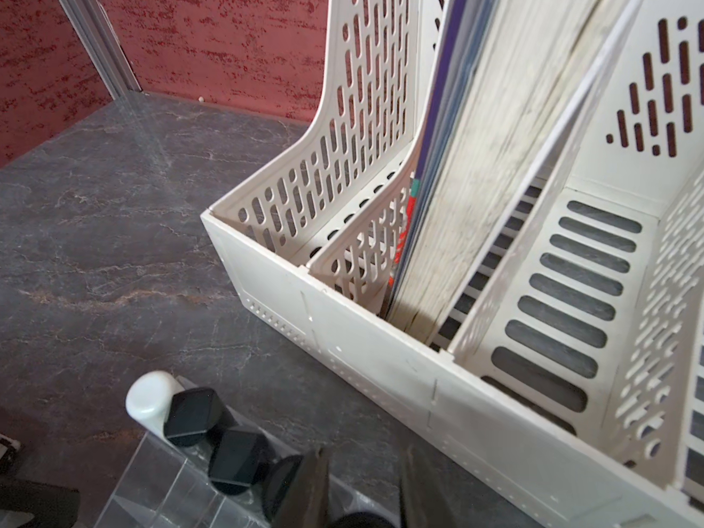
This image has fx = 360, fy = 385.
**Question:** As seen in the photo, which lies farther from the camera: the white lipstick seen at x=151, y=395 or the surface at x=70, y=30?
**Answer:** The surface at x=70, y=30

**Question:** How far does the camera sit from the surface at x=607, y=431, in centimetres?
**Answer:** 19.3 cm

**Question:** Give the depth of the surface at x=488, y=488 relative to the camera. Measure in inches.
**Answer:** 7.6 in

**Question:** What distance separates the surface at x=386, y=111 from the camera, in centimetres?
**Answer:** 33.4 cm

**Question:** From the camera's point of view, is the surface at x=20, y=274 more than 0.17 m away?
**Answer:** Yes

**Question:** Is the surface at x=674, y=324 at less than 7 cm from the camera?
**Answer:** No

